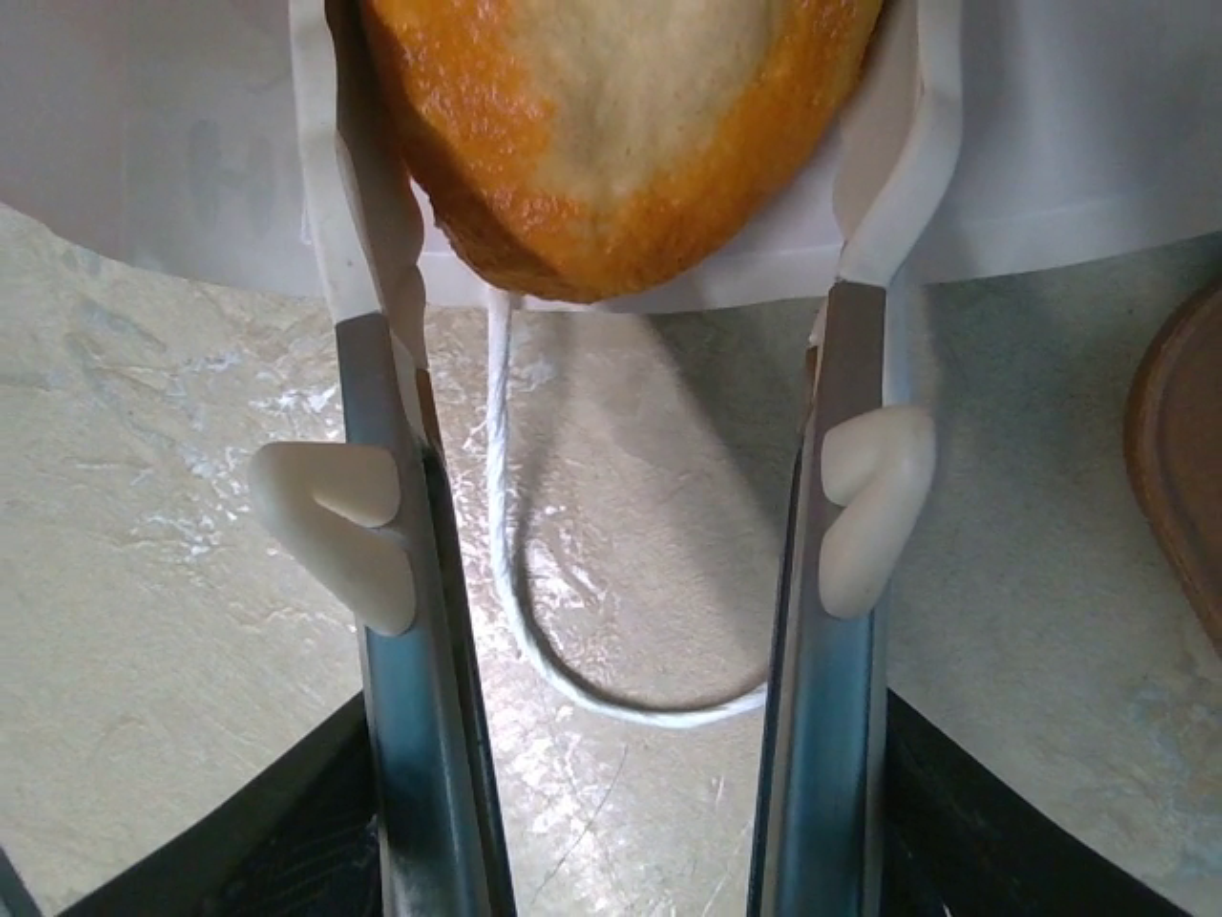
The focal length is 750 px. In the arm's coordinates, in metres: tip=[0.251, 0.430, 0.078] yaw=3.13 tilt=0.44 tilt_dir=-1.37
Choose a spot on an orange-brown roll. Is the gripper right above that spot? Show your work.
Orange-brown roll: pixel (611, 96)
Going straight down, the gripper lands at: (655, 588)
Gap right in the picture ~ -0.001 m
Gap up in the picture ~ 0.080 m
Picture right, in the arm's axes = (cos(yaw), sin(yaw)) = (cos(3.13), sin(3.13)) = (-1.000, 0.012)
Picture up, in the arm's axes = (-sin(yaw), cos(yaw)) = (-0.012, -1.000)
Move = gap right * picture right + gap up * picture up = -0.001 * (-1.000, 0.012) + 0.080 * (-0.012, -1.000) = (0.000, -0.080) m
Goal = tip + move = (0.251, 0.430) + (0.000, -0.080) = (0.251, 0.350) m
Length of the move = sqrt(0.000**2 + (-0.080)**2) = 0.080 m
Lined up (within 0.02 m)? 0.080 >= 0.02, so no
